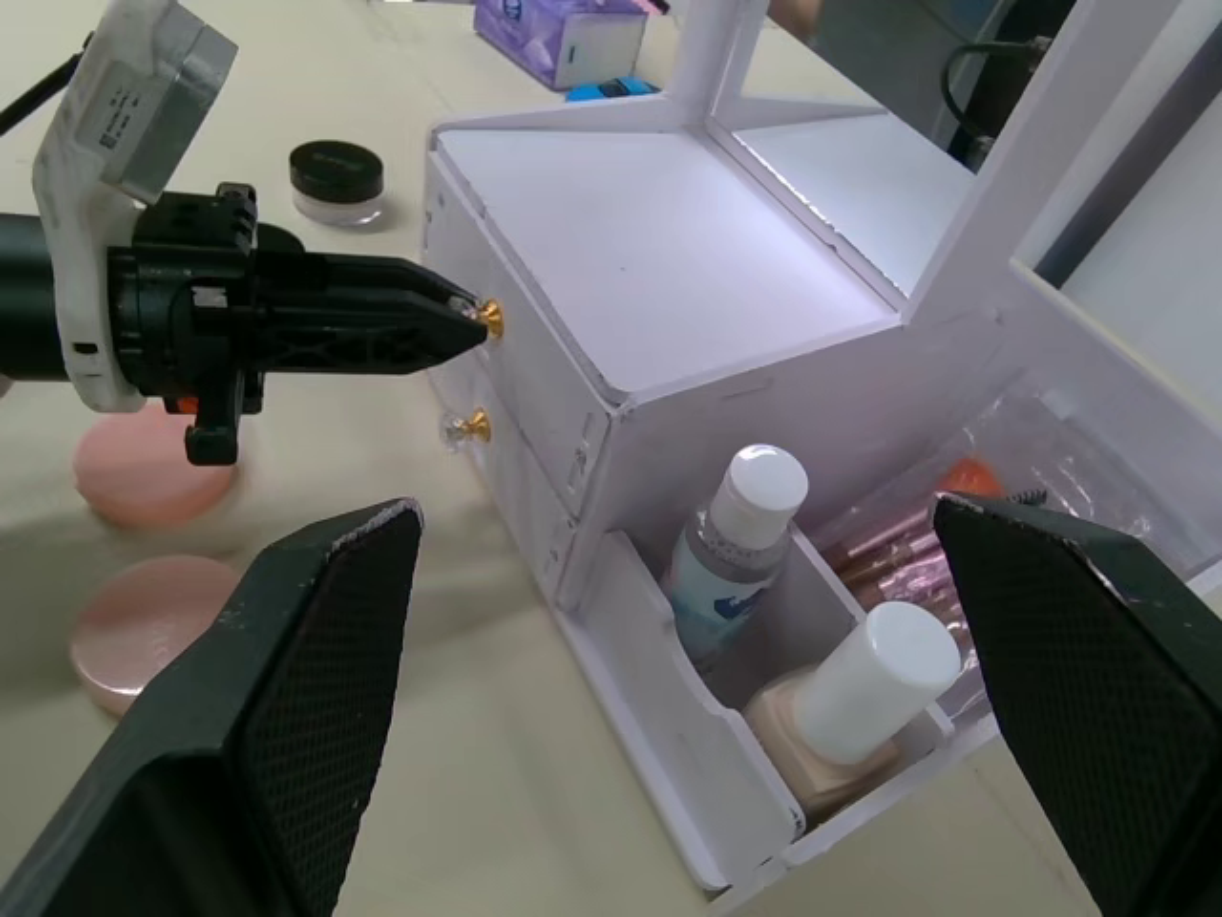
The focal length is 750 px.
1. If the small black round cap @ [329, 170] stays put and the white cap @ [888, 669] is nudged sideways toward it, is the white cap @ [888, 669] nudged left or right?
left
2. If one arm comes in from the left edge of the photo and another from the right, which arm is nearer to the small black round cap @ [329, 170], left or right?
left
